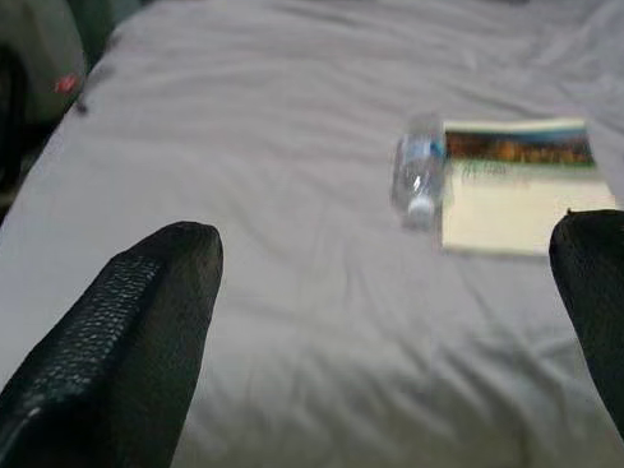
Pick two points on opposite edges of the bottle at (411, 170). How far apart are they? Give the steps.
Real span ≈ 5.8 cm
Edges: (394, 169), (442, 174)
Apparent span = √((442 - 394)² + (174 - 169)²) = 48 px
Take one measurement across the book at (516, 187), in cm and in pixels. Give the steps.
Real span ≈ 19.2 cm
Edges: (445, 187), (608, 187)
Apparent span = 608 - 445 = 163 px
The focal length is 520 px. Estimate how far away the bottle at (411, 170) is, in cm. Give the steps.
Depth = focal length × real span / apparent span = 520 × 5.8 / 48 = 62.8 cm
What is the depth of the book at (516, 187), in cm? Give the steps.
Depth = focal length × real span / apparent span = 520 × 19.2 / 163 = 61.3 cm
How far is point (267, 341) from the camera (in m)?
0.447
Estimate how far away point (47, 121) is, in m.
0.851
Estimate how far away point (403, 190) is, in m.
0.590
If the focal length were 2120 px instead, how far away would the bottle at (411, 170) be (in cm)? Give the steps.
Depth = focal length × real span / apparent span = 2120 × 5.8 / 48 = 256.2 cm
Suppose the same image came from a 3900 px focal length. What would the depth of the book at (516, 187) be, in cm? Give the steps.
Depth = focal length × real span / apparent span = 3900 × 19.2 / 163 = 459.4 cm
